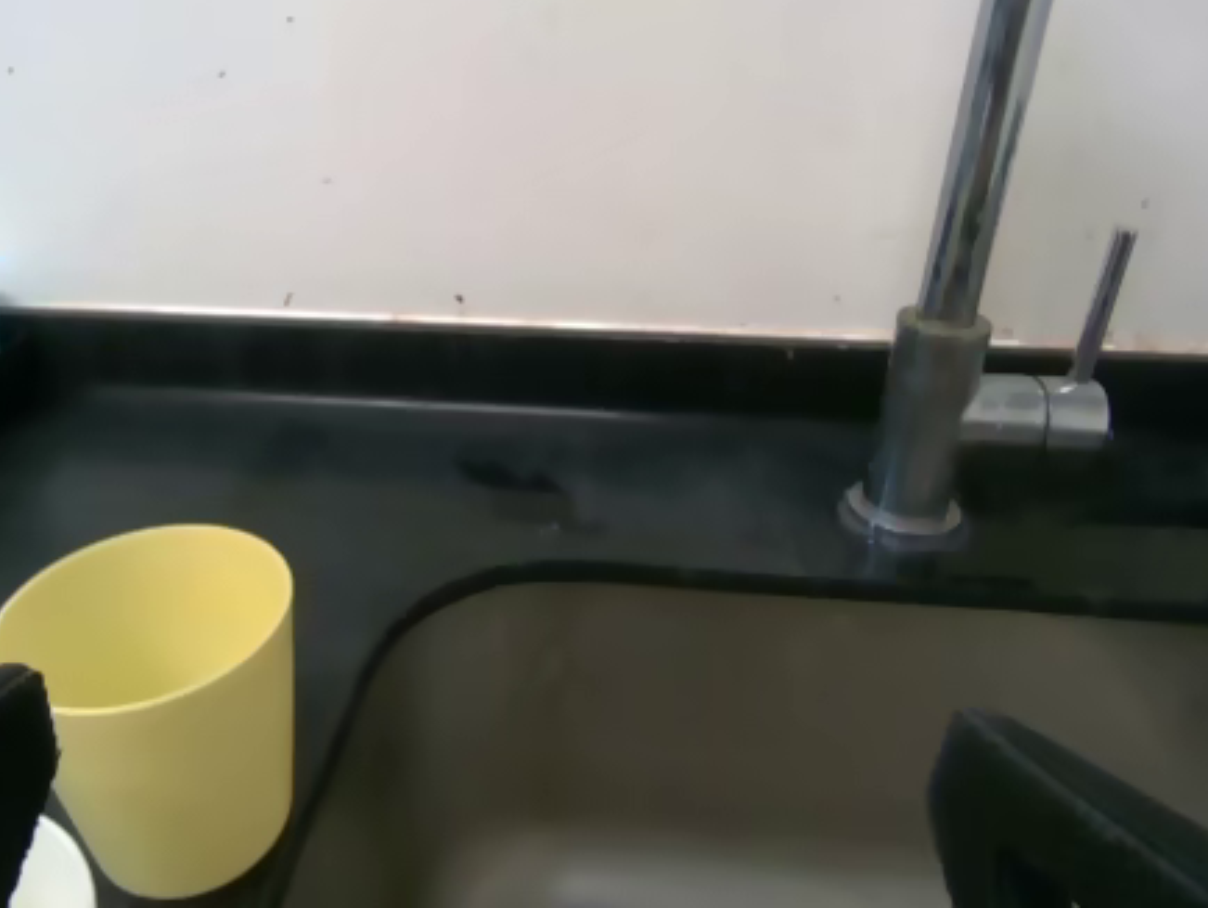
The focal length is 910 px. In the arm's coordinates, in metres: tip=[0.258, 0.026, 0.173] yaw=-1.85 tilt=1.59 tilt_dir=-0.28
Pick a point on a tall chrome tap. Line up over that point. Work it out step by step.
Tall chrome tap: at (967, 213)
Spot straight below the gripper: below the image
Offset right in the image ≈ 0.179 m
Offset up in the image ≈ 0.283 m
Image right, in the arm's axes = (cos(yaw), sin(yaw)) = (cos(-1.85), sin(-1.85)) = (-0.276, -0.961)
Image up, in the arm's axes = (-sin(yaw), cos(yaw)) = (0.961, -0.276)
Move = offset right × image right + offset up × image up = 0.179 × (-0.276, -0.961) + 0.283 × (0.961, -0.276) = (0.223, -0.250) m
Goal = tip + move = (0.258, 0.026) + (0.223, -0.250) = (0.481, -0.224) m
Distance to move = √(0.223² + (-0.250)²) = 0.335 m
Lined up already (within 0.02 m)? 0.335 ≥ 0.02, so no
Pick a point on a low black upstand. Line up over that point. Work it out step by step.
Low black upstand: at (438, 349)
Spot straight below the gripper: below the image
Offset right in the image ≈ -0.043 m
Offset up in the image ≈ 0.397 m
Image right, in the arm's axes = (cos(yaw), sin(yaw)) = (cos(-1.85), sin(-1.85)) = (-0.276, -0.961)
Image up, in the arm's axes = (-sin(yaw), cos(yaw)) = (0.961, -0.276)
Move = offset right × image right + offset up × image up = -0.043 × (-0.276, -0.961) + 0.397 × (0.961, -0.276) = (0.393, -0.068) m
Goal = tip + move = (0.258, 0.026) + (0.393, -0.068) = (0.651, -0.042) m
Distance to move = √(0.393² + (-0.068)²) = 0.399 m
Lined up already (within 0.02 m)? 0.399 ≥ 0.02, so no
